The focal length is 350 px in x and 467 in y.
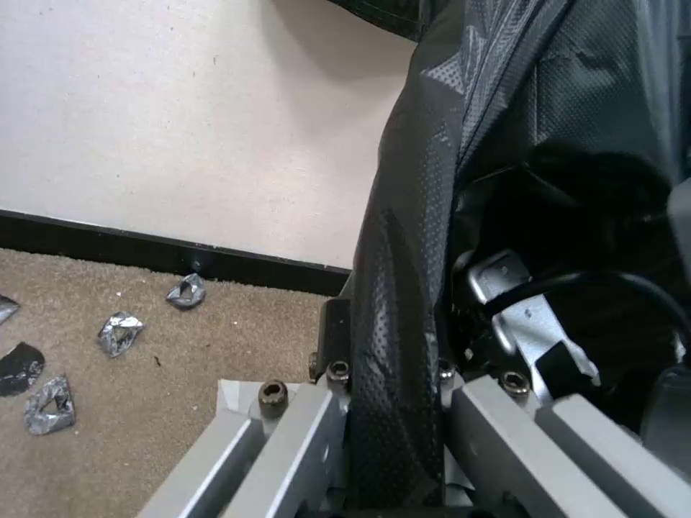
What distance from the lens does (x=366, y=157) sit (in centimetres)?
56.2

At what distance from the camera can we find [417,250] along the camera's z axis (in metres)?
0.112

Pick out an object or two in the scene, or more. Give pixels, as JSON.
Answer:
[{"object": "black film", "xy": [403, 302]}]

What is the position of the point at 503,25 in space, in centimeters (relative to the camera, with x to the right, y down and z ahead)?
(6.3, -7.2, 14.1)

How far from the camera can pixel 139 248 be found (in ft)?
1.884

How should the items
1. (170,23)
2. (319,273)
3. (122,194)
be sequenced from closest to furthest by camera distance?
(170,23)
(122,194)
(319,273)

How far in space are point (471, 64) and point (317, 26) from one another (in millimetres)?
370

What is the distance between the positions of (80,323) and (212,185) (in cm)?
24.0

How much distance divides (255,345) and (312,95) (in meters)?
0.308

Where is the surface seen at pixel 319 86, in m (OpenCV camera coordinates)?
(-0.037, -0.188, 0.495)

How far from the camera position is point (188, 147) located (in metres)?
0.511

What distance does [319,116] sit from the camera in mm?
517

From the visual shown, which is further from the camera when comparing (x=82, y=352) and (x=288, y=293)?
(x=288, y=293)

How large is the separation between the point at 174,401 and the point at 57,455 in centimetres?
12.8

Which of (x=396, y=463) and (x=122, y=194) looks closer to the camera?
(x=396, y=463)

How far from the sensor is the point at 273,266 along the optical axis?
63.8cm

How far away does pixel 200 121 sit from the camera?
494 mm

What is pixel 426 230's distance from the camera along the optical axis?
11.2cm
